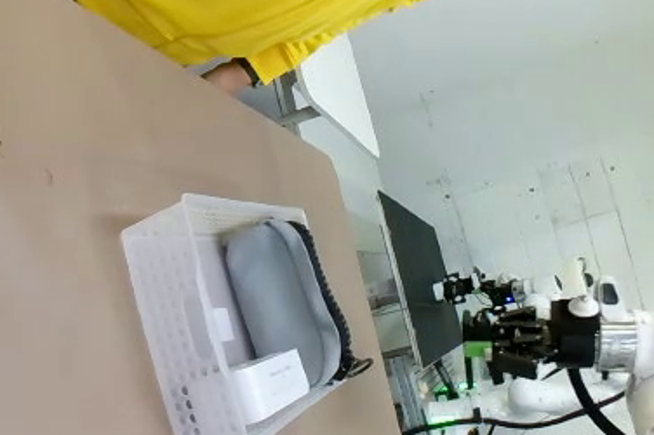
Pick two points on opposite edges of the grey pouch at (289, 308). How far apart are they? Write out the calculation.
Actual size ≈ 18.4 cm
Opposite edges: (257, 224), (318, 385)
Apparent size = √((318 - 257)² + (385 - 224)²) = 172 px
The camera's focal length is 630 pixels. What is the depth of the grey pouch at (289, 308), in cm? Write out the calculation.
Distance from the camera = focal length · actual size / apparent size = 630 · 18.4 / 172 = 67.4 cm
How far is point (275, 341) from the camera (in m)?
0.67
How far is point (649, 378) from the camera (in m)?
0.78
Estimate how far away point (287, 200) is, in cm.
93.2
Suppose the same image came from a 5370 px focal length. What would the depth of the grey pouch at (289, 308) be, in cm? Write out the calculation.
Distance from the camera = focal length · actual size / apparent size = 5370 · 18.4 / 172 = 574.5 cm
